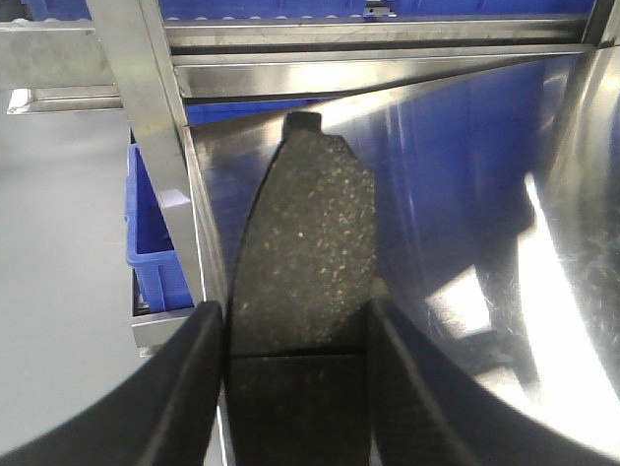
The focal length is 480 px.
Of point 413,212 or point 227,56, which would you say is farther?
point 227,56

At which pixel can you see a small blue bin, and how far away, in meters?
(155,262), 0.790 meters

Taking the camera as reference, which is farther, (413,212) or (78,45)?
(78,45)

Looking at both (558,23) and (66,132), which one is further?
(66,132)

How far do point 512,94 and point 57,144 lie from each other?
73.40 inches

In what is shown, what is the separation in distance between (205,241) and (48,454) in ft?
1.263

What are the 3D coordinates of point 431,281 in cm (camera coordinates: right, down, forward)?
(9.6, 3.8, 39.1)

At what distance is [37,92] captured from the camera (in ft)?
1.864

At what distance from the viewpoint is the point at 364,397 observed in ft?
0.407

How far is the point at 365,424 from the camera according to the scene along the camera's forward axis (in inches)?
4.94

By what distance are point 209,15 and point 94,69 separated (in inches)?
6.94

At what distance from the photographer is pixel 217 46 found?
0.576m

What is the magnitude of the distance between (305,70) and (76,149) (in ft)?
5.351

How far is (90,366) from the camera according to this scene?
4.076 ft

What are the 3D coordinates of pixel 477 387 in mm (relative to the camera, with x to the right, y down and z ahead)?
(28, 26, 85)

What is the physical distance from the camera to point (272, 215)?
115 millimetres

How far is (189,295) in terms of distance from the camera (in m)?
0.882

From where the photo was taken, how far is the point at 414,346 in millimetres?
97
